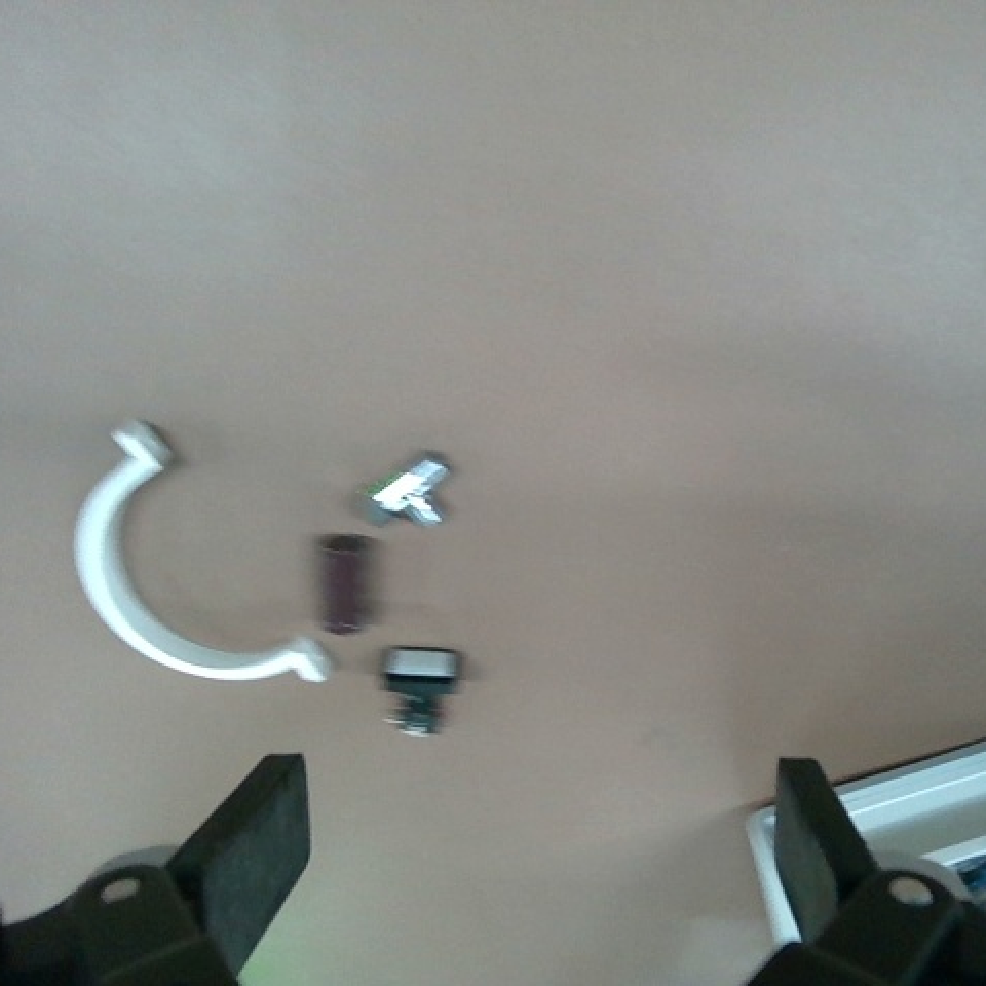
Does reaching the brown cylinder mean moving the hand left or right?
Left
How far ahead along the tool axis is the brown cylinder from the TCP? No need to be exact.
14 inches
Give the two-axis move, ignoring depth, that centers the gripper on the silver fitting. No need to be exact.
4 inches left, 2 inches up
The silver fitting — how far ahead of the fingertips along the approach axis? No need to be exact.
14 inches
